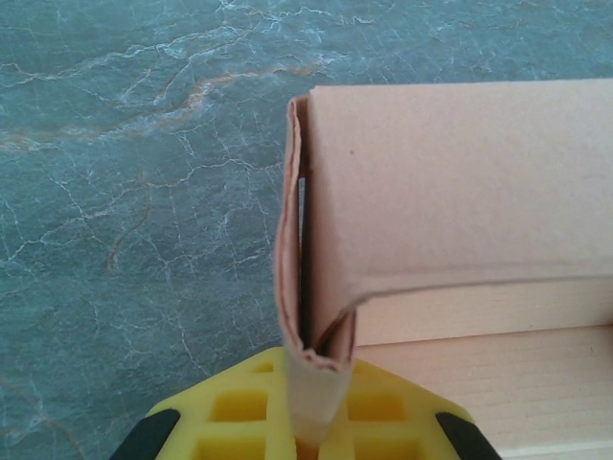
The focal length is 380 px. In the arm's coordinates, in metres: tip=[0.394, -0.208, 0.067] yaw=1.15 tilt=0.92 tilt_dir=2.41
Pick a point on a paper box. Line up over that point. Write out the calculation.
Paper box: at (452, 224)
Going straight down, the gripper lands at: (255, 378)
Error right in the picture: about 0.005 m
Error up in the picture: about 0.019 m
Picture right, in the arm's axes = (cos(yaw), sin(yaw)) = (cos(1.15), sin(1.15)) = (0.408, 0.913)
Picture up, in the arm's axes = (-sin(yaw), cos(yaw)) = (-0.913, 0.408)
Move = error right * picture right + error up * picture up = 0.005 * (0.408, 0.913) + 0.019 * (-0.913, 0.408) = (-0.015, 0.012) m
Target = tip + move = (0.394, -0.208) + (-0.015, 0.012) = (0.379, -0.196) m
Distance to move = sqrt((-0.015)^2 + 0.012^2) = 0.019 m
Lined up to begin with (within 0.02 m)? 0.019 < 0.02, so yes
